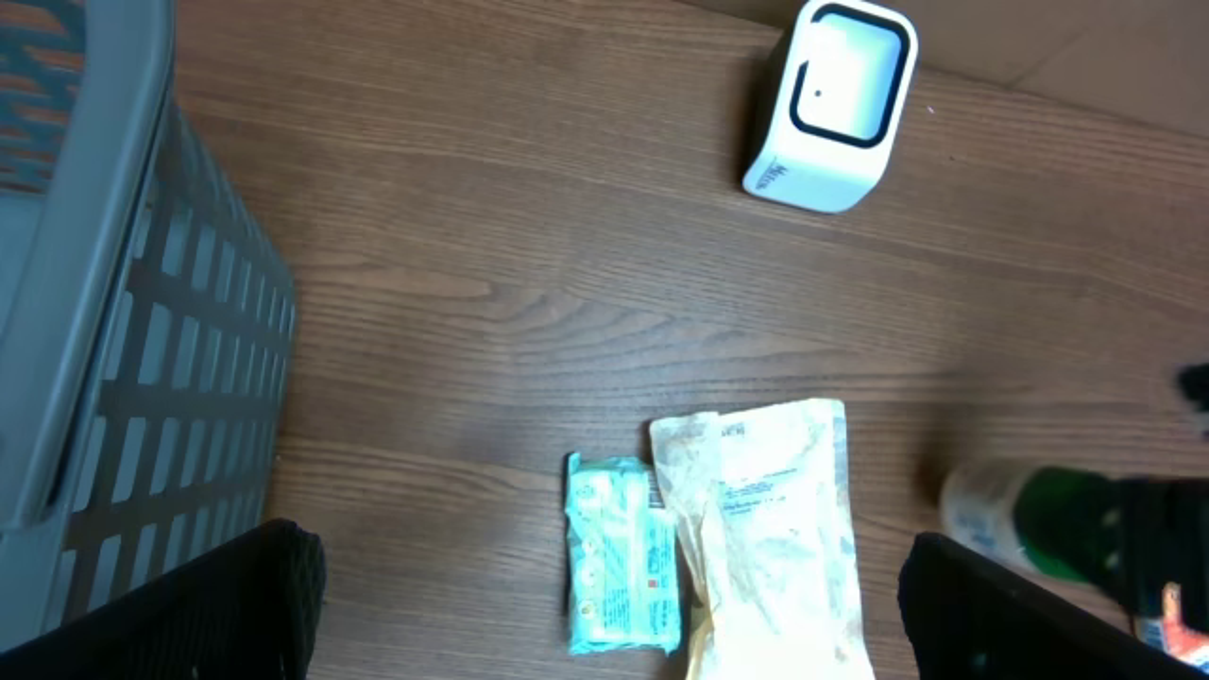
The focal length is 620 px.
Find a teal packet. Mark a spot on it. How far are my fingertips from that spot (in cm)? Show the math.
Where the fingertips would meet: pixel (601, 558), depth: about 9.5 cm
Teal packet: pixel (624, 614), depth: about 38.4 cm
Ahead = object depth - fingertip depth = 38.4 - 9.5 = 28.9 cm
Right of the fingertips: about 1.2 cm
Down from the fingertips: about 13.8 cm
Distance = sqrt(ahead^2 + right^2 + down^2) = sqrt(28.9^2 + 1.2^2 + 13.8^2) = 32.0 cm
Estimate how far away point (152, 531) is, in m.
0.208
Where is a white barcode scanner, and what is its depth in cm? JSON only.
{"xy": [841, 63], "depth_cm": 41.4}
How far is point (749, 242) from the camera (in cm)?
46.8
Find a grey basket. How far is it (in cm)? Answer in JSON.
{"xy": [148, 286], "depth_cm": 18.3}
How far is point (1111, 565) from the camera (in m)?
0.298
